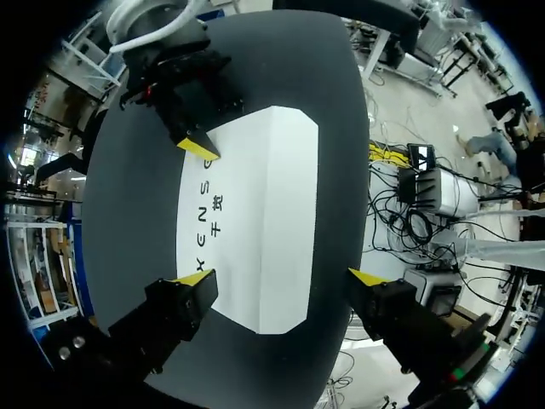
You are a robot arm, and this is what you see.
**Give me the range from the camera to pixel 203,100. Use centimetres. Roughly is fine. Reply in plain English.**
Relative to the camera, pixel 203,100 sits at a depth of 25cm.

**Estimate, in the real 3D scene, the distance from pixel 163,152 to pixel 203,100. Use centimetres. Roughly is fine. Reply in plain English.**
Straight-line distance, pixel 163,152 to pixel 203,100: 12cm.

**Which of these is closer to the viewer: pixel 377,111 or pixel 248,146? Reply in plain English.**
From the camera's viewpoint, the closer of pixel 377,111 and pixel 248,146 is pixel 248,146.

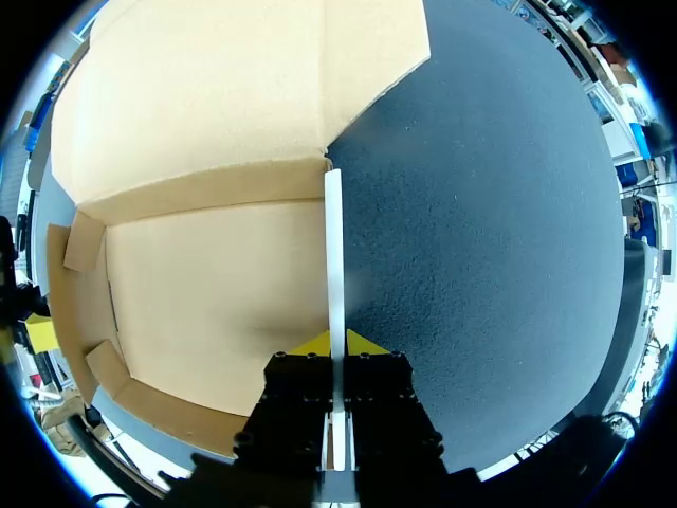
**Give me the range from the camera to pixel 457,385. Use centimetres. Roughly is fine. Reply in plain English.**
Relative to the camera, pixel 457,385 sits at a depth of 11cm.

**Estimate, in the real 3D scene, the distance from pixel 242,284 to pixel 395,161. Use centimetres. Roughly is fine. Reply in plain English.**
Straight-line distance, pixel 242,284 to pixel 395,161: 10cm.

